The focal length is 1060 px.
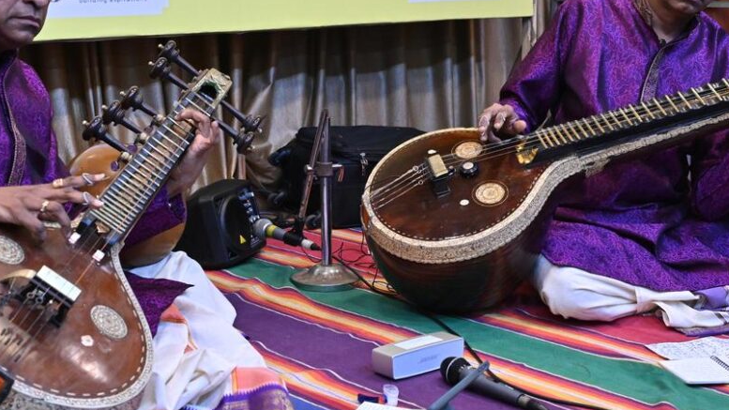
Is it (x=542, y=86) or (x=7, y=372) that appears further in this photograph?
(x=542, y=86)

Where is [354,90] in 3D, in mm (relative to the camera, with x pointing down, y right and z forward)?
(-508, -46, 4675)

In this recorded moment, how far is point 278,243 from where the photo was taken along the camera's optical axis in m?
3.96

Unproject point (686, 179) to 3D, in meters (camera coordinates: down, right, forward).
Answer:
(-0.08, 0.97, 3.19)

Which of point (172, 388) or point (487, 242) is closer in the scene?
point (172, 388)

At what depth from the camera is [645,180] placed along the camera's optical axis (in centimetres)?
306

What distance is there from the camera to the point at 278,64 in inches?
176

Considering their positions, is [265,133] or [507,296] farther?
[265,133]

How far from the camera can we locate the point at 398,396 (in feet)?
8.07

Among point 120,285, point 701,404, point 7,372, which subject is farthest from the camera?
point 701,404

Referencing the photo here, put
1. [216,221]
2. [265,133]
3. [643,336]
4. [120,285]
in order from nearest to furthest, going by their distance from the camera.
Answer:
1. [120,285]
2. [643,336]
3. [216,221]
4. [265,133]

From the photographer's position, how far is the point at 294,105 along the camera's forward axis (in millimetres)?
4522

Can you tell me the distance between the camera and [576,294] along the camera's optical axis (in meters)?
2.90

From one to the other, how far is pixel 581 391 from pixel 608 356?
0.27m

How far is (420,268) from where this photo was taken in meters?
2.82

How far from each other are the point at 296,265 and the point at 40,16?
161 centimetres

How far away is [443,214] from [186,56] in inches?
69.4

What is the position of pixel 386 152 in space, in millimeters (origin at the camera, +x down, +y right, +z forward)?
(-203, 83, 4082)

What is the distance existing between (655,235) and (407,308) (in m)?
0.75

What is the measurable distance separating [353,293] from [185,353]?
1088 millimetres

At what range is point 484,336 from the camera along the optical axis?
9.47 ft

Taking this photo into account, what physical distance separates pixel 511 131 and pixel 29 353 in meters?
1.67

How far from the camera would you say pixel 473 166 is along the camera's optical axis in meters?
2.91
